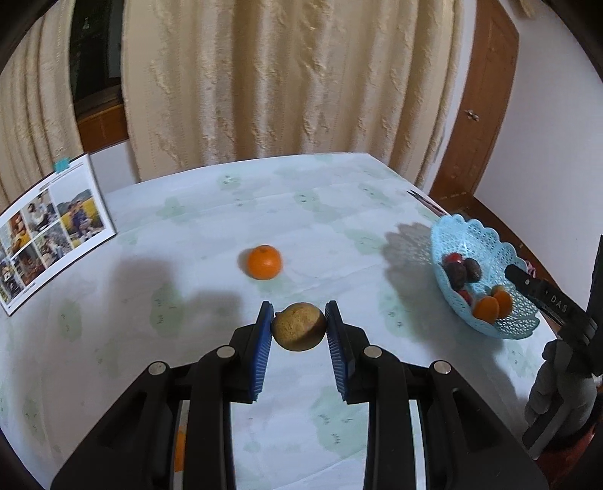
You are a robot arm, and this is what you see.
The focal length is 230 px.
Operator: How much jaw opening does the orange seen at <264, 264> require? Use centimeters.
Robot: Best guess: 3.7cm.
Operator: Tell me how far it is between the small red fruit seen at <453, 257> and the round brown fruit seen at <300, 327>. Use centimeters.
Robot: approx 27.6cm
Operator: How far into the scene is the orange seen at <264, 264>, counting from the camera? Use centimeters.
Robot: Depth: 24.1cm.
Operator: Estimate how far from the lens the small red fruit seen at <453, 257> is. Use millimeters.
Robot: 273mm from the camera.
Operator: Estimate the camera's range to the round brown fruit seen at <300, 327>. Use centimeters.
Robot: Approximately 10.2cm.
